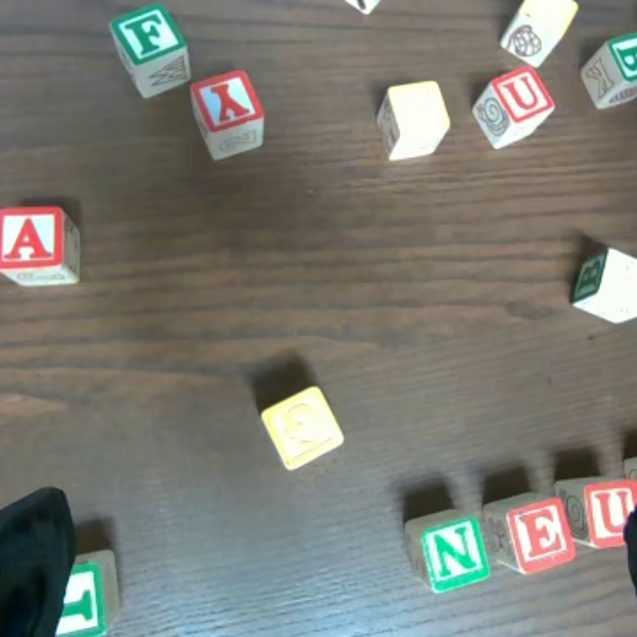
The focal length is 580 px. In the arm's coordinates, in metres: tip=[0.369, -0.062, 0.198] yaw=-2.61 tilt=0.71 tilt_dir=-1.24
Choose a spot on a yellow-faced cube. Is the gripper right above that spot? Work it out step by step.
Yellow-faced cube: at (303, 430)
Spot straight below the gripper: (270, 479)
Gap right in the image ~ 0.013 m
Gap up in the image ~ 0.024 m
Image right, in the arm's axes = (cos(yaw), sin(yaw)) = (cos(-2.61), sin(-2.61)) = (-0.862, -0.507)
Image up, in the arm's axes = (-sin(yaw), cos(yaw)) = (0.507, -0.862)
Move = gap right * image right + gap up * image up = 0.013 * (-0.862, -0.507) + 0.024 * (0.507, -0.862) = (0.001, -0.027) m
Goal = tip + move = (0.369, -0.062) + (0.001, -0.027) = (0.370, -0.089) m
Length of the move = sqrt(0.001**2 + (-0.027)**2) = 0.027 m
Lined up (within 0.02 m)? 0.027 >= 0.02, so no
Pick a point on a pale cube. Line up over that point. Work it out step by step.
Pale cube: at (618, 276)
Spot straight below the gripper: (270, 479)
Gap right in the image ~ 0.183 m
Gap up in the image ~ 0.109 m
Image right, in the arm's axes = (cos(yaw), sin(yaw)) = (cos(-2.61), sin(-2.61)) = (-0.862, -0.507)
Image up, in the arm's axes = (-sin(yaw), cos(yaw)) = (0.507, -0.862)
Move = gap right * image right + gap up * image up = 0.183 * (-0.862, -0.507) + 0.109 * (0.507, -0.862) = (-0.102, -0.187) m
Goal = tip + move = (0.369, -0.062) + (-0.102, -0.187) = (0.267, -0.249) m
Length of the move = sqrt((-0.102)**2 + (-0.187)**2) = 0.213 m
Lined up before the move (within 0.02 m)? 0.213 >= 0.02, so no
